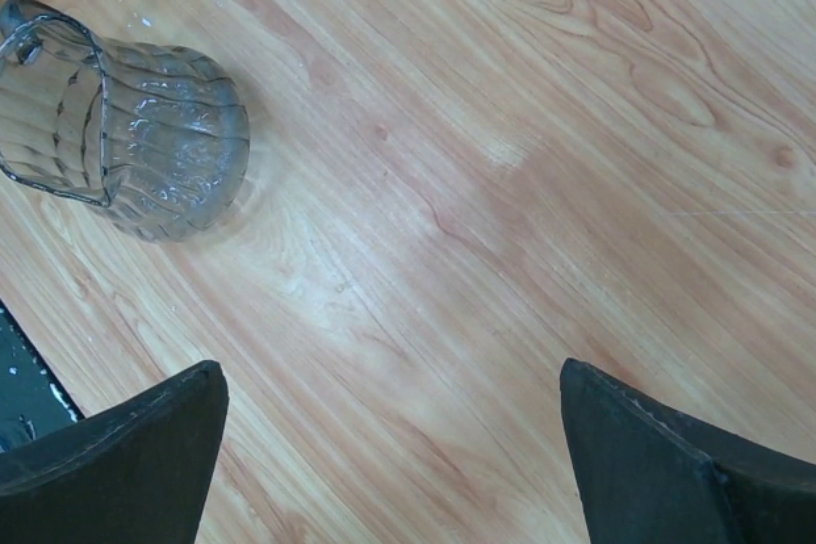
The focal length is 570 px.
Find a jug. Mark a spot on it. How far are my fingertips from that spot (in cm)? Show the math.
Where the fingertips would meet: pixel (371, 380), depth ≈ 14.9 cm
Jug: pixel (114, 117), depth ≈ 24.4 cm
Forward = object depth - fingertip depth = 24.4 - 14.9 = 9.5 cm
Right of the fingertips ≈ -11.6 cm
Down from the fingertips ≈ -10.3 cm
Total distance = sqrt(forward^2 + right^2 + down^2) = sqrt(9.5^2 + (-11.6)^2 + (-10.3)^2) = 18.2 cm
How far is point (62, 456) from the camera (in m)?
0.08
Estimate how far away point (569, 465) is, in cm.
9.4
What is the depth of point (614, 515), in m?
0.07
